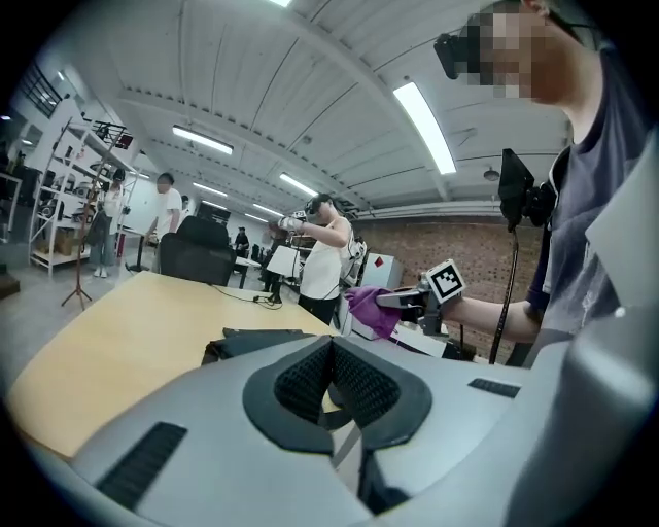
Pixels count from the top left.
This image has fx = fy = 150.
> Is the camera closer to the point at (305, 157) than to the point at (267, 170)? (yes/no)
Yes.
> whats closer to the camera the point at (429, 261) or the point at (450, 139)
The point at (450, 139).
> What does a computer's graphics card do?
A graphics card processes and produces the images shown on a computer's screen.
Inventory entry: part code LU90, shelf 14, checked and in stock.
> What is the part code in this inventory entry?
The part code is LU90.
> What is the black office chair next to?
The black office chair is next to the light wooden table.
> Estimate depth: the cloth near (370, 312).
0.36 meters.
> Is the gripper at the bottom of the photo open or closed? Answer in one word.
Open
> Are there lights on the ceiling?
Yes, there are several.
